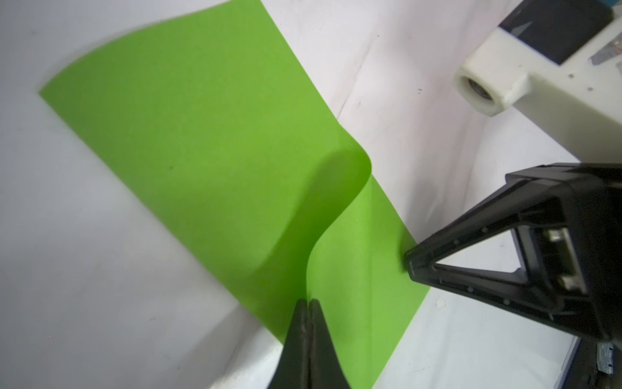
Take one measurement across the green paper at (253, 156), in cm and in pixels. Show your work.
Real span ≈ 20.4 cm
Opposite edges: (134, 32), (410, 319)
Apparent span = √((410 − 134)² + (319 − 32)²) = 398 px
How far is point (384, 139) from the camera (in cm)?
14.2
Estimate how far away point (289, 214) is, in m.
0.111
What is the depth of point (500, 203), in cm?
11.5
